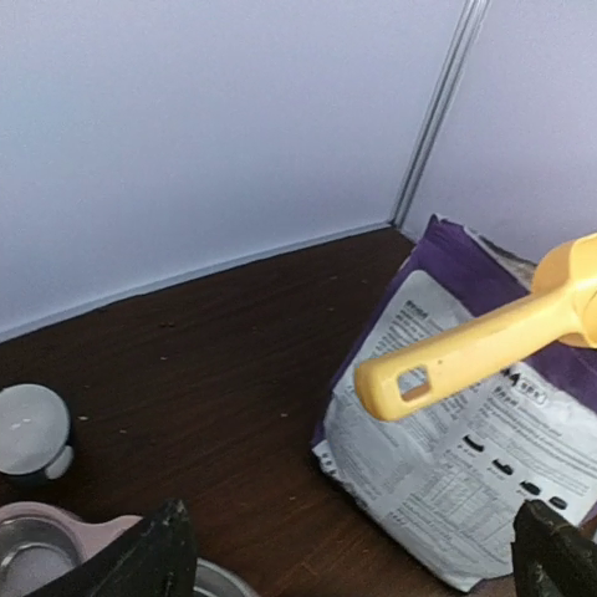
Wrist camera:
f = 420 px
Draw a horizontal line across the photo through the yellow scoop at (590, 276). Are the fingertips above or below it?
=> In the photo, the fingertips are below the yellow scoop at (590, 276).
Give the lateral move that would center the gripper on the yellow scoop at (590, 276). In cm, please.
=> Best guess: 13.2 cm to the right.
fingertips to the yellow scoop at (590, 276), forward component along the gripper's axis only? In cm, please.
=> Around 13.6 cm to go.
